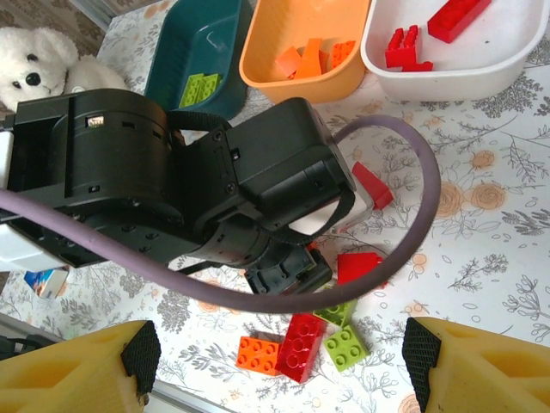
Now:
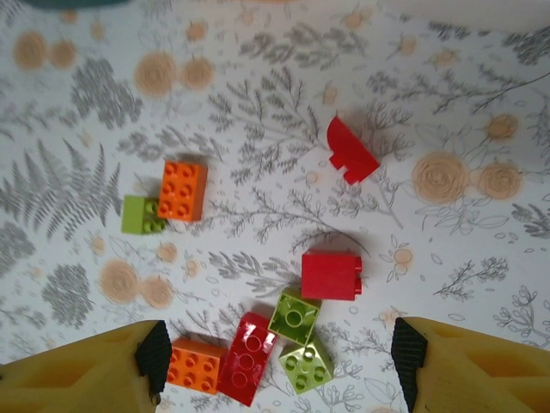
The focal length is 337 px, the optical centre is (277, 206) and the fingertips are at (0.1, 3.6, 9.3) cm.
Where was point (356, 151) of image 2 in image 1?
[377, 186]
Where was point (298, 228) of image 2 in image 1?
[339, 245]
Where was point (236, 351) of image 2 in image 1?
[290, 337]
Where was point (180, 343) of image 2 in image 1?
[249, 337]
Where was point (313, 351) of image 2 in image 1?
[349, 332]
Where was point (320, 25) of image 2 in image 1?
[349, 114]
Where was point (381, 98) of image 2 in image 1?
[393, 151]
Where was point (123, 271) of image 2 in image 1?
[214, 287]
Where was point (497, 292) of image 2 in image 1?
[502, 282]
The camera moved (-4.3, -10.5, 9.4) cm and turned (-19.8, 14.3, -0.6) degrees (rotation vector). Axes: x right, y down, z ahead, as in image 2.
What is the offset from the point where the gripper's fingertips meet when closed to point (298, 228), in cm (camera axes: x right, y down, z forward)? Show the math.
Same point in image 1: (339, 245)
Lens distortion: small
Without the rotation = (339, 245) rotated by (19.8, -14.3, 0.6) degrees = (254, 127)
Shift in y = 127 - 228 = -101 px
Pixels from centre = 127 - 206 = -79 px
Depth = (focal length * move down - pixels from centre * move ahead) / shift = (337 * (-10.5) - (-79) * 9.4) / (-101) = (-3538.5 - (-742.6)) / (-101) = -2795.9 / (-101) = 27.7 cm
Right of the camera = (x - centre x) * depth / focal length = (298 - 277) * 27.7 / 337 = 1.7 cm
Down from the camera = (y - centre y) * depth / focal length = (228 - 206) * 27.7 / 337 = 1.8 cm
Offset = (right, down, depth) - fingertips = (1.7, 1.8, 27.7) - (0.1, 3.6, 9.3) = (1.6, -1.8, 18.4) cm
Between the fingers? no
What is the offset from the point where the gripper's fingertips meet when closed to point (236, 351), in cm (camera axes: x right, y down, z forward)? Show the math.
Same point in image 1: (290, 337)
Lens distortion: small
Without the rotation = (290, 337) rotated by (19.8, -14.3, 0.6) degrees = (205, 215)
Shift in y = 215 - 351 = -136 px
Pixels from centre = 215 - 206 = 9 px
Depth = (focal length * move down - pixels from centre * move ahead) / shift = (337 * (-10.5) - 9 * 9.4) / (-136) = (-3538.5 - 84.6) / (-136) = -3623.1 / (-136) = 26.6 cm
Right of the camera = (x - centre x) * depth / focal length = (236 - 277) * 26.6 / 337 = -3.2 cm
Down from the camera = (y - centre y) * depth / focal length = (351 - 206) * 26.6 / 337 = 11.4 cm
Offset = (right, down, depth) - fingertips = (-3.2, 11.4, 26.6) - (0.1, 3.6, 9.3) = (-3.3, 7.8, 17.3) cm
Between the fingers? no
